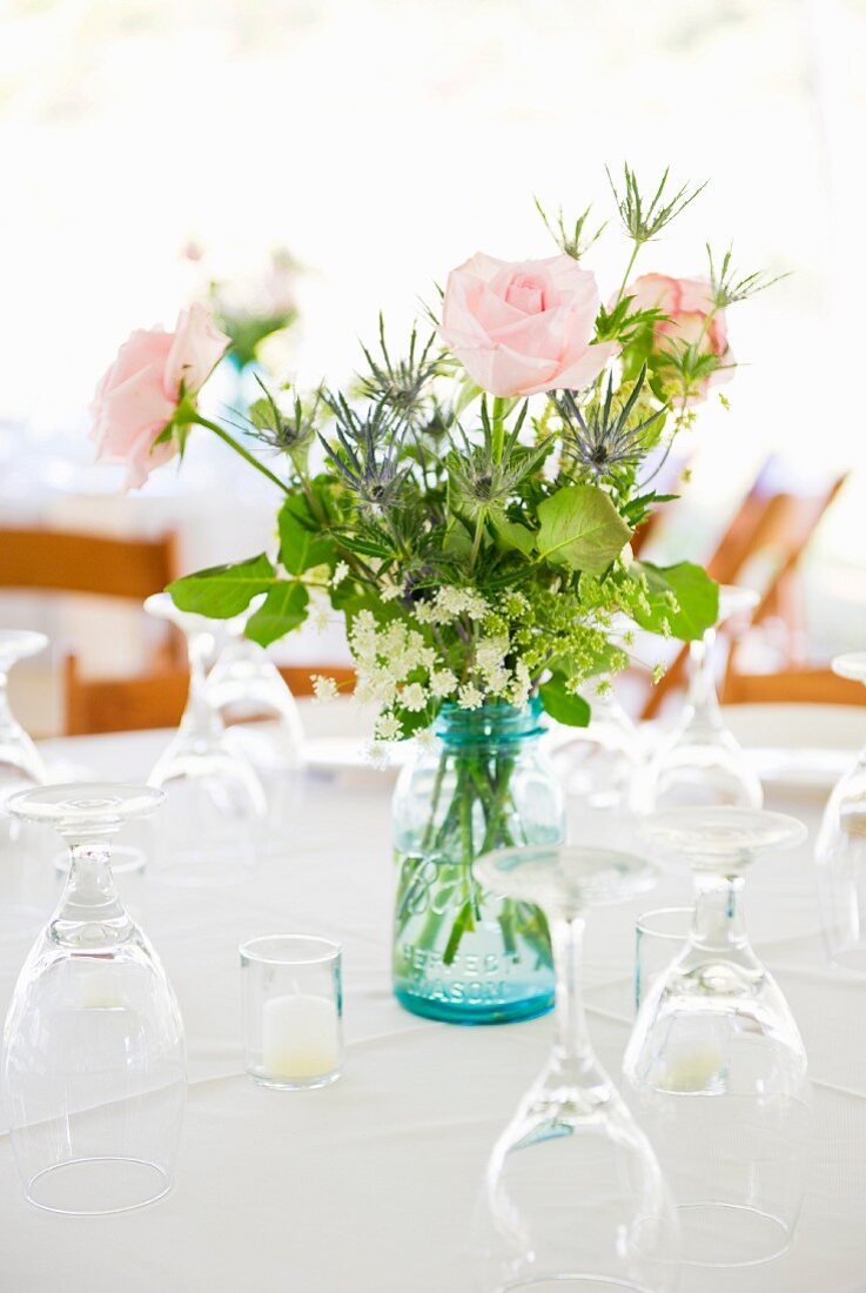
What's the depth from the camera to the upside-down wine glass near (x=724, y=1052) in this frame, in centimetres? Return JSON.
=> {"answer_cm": 97.3}
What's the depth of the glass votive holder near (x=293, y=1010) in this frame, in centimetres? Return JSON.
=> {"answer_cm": 115.4}
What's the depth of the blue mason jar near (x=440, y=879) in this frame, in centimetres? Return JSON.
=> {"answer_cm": 122.3}
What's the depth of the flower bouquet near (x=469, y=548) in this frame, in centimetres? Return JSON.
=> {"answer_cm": 117.5}
